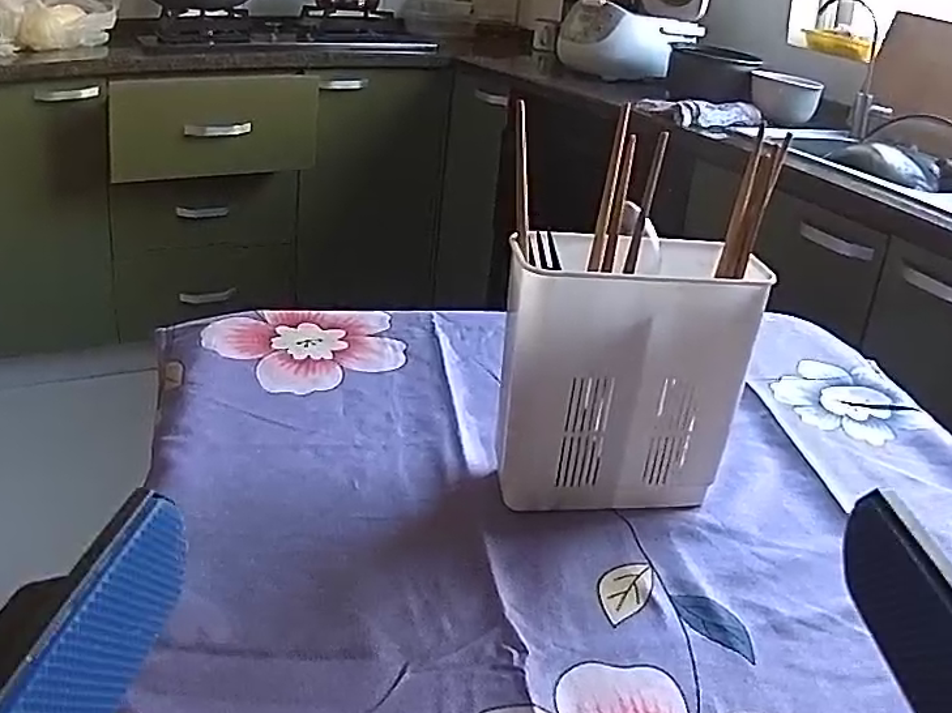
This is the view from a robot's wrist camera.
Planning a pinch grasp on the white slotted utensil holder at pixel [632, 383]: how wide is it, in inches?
5.6 in
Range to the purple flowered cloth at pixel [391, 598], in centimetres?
38.9 cm
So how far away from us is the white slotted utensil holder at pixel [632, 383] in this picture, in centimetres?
44.2 cm
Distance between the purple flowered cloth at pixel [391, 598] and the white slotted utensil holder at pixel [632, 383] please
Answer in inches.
6.9 in
